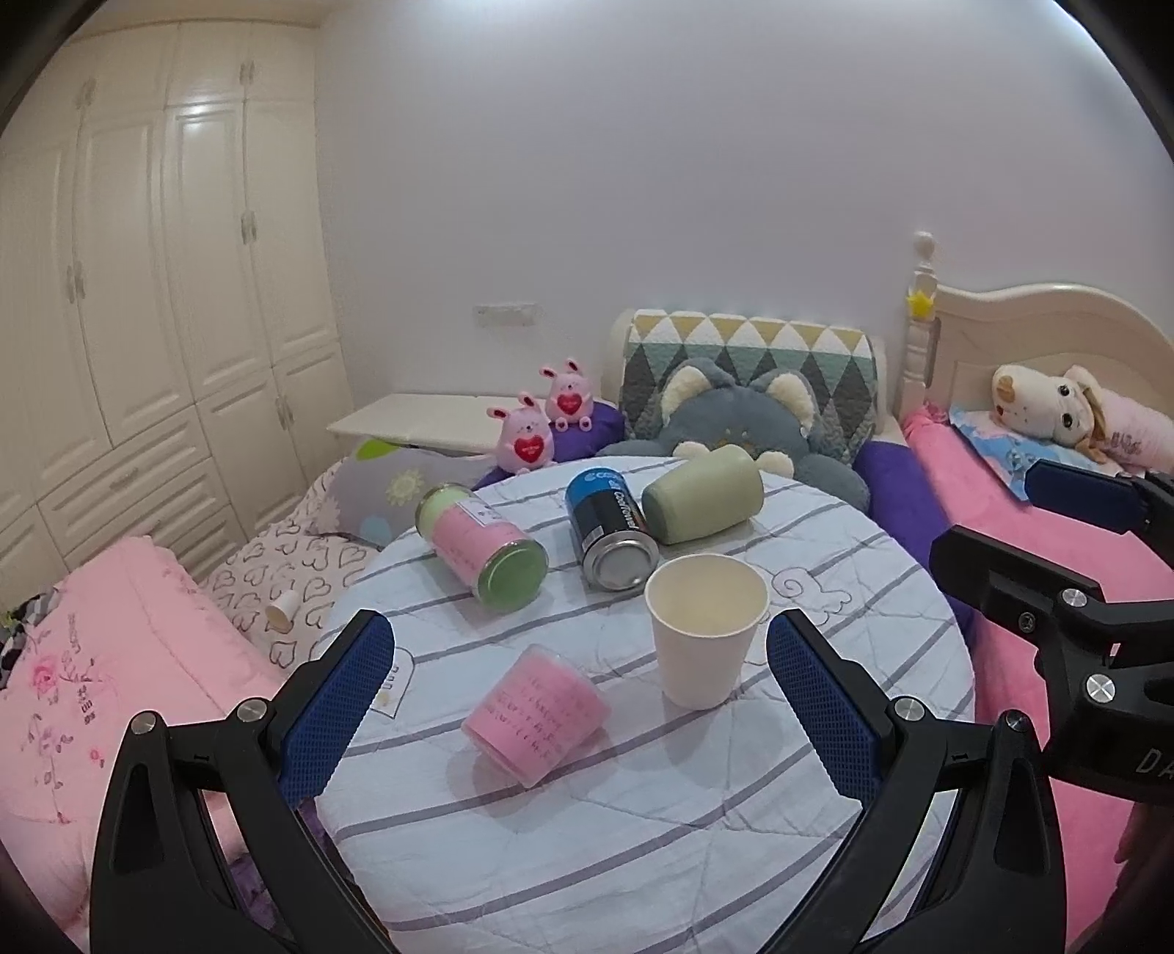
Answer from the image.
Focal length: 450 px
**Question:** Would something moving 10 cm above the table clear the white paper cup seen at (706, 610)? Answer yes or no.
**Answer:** Yes

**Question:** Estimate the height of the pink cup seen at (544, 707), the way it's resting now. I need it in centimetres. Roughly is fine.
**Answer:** Around 6 cm

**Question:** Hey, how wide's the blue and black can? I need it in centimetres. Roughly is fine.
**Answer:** Around 6 cm

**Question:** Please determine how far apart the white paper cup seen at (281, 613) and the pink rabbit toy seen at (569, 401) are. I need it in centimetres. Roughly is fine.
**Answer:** Around 86 cm

